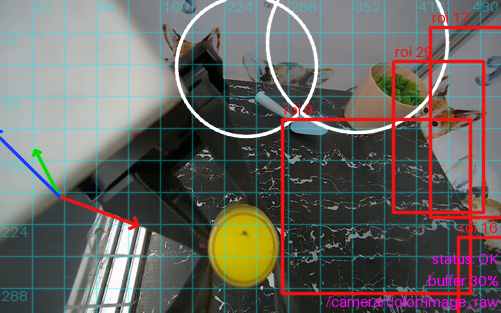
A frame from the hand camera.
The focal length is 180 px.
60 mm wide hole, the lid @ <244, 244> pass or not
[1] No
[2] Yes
[2]
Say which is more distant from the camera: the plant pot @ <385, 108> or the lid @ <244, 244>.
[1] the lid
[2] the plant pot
[2]
